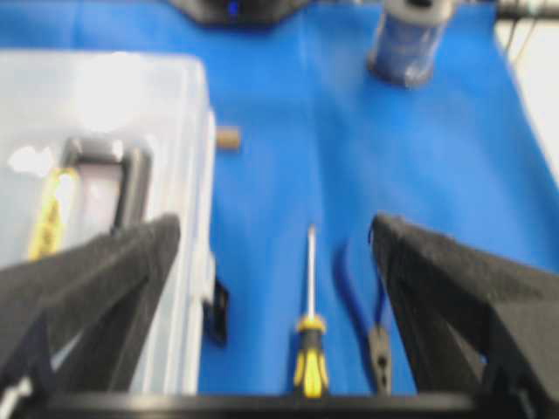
Estimate how far from the lens the spot at (27, 402) is. In cm, please. Just the number.

8.6

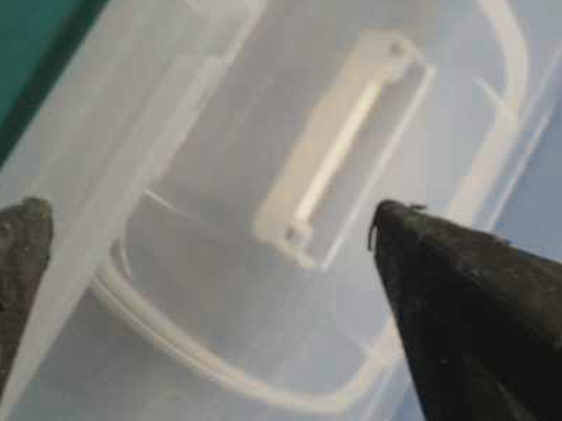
Estimate how far from the lens the spot at (380, 235) is. In cm, please. Just the number.

16.4

